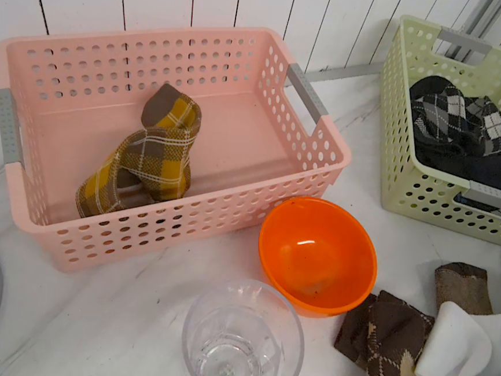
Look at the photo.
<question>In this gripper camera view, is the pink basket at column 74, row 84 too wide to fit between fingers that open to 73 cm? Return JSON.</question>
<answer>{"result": false}</answer>
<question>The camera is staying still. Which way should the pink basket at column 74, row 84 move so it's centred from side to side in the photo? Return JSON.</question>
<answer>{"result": "right"}</answer>
